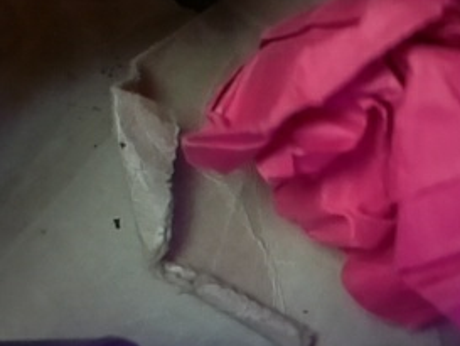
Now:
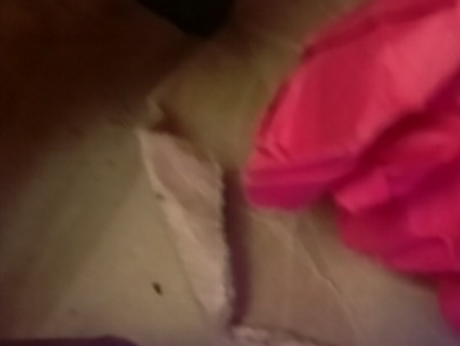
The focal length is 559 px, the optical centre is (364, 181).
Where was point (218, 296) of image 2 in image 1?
[157, 235]
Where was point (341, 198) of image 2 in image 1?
[260, 169]
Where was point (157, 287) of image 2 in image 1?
[117, 222]
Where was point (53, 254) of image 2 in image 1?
[33, 179]
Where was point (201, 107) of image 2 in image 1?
[178, 73]
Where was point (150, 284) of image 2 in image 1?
[112, 219]
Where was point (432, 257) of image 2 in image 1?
[338, 231]
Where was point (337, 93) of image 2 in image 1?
[271, 81]
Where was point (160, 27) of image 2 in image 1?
out of view
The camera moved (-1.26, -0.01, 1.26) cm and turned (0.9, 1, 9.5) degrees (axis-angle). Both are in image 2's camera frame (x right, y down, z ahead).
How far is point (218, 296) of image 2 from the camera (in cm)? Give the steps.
In image 1: (157, 235)
Lens distortion: small
With the camera's turn undone = (157, 235) rotated by (-0.9, -1, -9.5) degrees = (158, 279)
Disparity in x = 158 − 218 = -60 px
Pixels from centre = 158 − 364 = -206 px
Depth = (focal length × move right − pixels from centre × move ahead) ÷ disparity = (559 × (-1.26) − (-206) × 1.26) ÷ (-60) = (-704.34 − (-259.56)) ÷ (-60) = -444.78 ÷ (-60) = 7.4 cm
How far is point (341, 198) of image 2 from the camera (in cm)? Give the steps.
In image 1: (260, 169)
Lens distortion: small
With the camera's turn undone = (260, 169) rotated by (-0.9, -1, -9.5) degrees = (250, 196)
Disparity in x = 250 − 341 = -91 px
Pixels from centre = 250 − 364 = -114 px
Depth = (focal length × move right − pixels from centre × move ahead) ÷ disparity = (559 × (-1.26) − (-114) × 1.26) ÷ (-91) = (-704.34 − (-143.64)) ÷ (-91) = -560.7 ÷ (-91) = 6.2 cm
